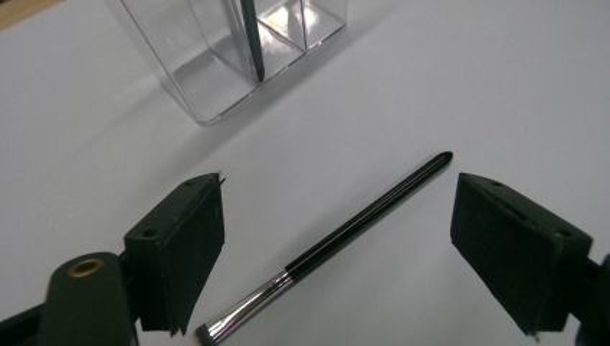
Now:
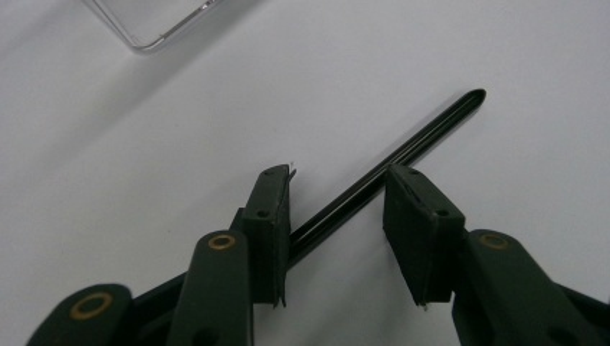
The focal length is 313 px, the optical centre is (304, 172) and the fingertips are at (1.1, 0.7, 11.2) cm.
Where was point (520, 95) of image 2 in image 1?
[480, 156]
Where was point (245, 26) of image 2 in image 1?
[278, 107]
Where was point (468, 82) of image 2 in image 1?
[440, 146]
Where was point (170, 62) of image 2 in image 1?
[224, 132]
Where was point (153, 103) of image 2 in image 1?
[210, 160]
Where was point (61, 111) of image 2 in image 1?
[146, 166]
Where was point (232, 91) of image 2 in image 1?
[267, 153]
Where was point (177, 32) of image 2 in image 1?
[230, 111]
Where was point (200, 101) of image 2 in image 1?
[244, 160]
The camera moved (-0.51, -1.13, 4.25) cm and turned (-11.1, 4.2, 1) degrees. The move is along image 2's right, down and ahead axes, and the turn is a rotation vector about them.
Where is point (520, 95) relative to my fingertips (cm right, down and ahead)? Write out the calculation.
In image 1: (480, 156)
Lens distortion: small
Corrected for the turn = (480, 156) rotated by (11.1, -4.2, -1) degrees = (455, 93)
Shift in x = 455 - 520 = -65 px
Pixels from centre = 455 - 304 = 151 px
Depth = (focal length · move right - pixels from centre · move ahead) / shift = (313 · (-0.51) - 151 · 4.25) / (-65) = (-159.63 - 641.75) / (-65) = -801.38 / (-65) = 12.3 cm
Right of the camera = (x - centre x) · depth / focal length = (520 - 304) · 12.3 / 313 = 8.5 cm
Down from the camera = (y - centre y) · depth / focal length = (95 - 172) · 12.3 / 313 = -3.0 cm
From the fingertips = (right, down, depth) - fingertips = (8.5, -3.0, 12.3) - (1.1, 0.7, 11.2) = (7.4, -3.7, 1.1) cm
Would the fingertips close on that exact spot? no
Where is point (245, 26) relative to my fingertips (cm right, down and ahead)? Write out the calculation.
In image 1: (278, 107)
Lens distortion: small, but the point shifts too little to triangulate reliably
Depth ≈ 13.6 cm
Right of the camera = (x - centre x) · depth / focal length = (245 - 304) · 13.6 / 313 = -2.6 cm
Down from the camera = (y - centre y) · depth / focal length = (26 - 172) · 13.6 / 313 = -6.3 cm
From the fingertips = (right, down, depth) - fingertips = (-2.6, -6.3, 13.6) - (1.1, 0.7, 11.2) = (-3.7, -7.0, 2.4) cm
Would the fingertips close on that exact spot? no
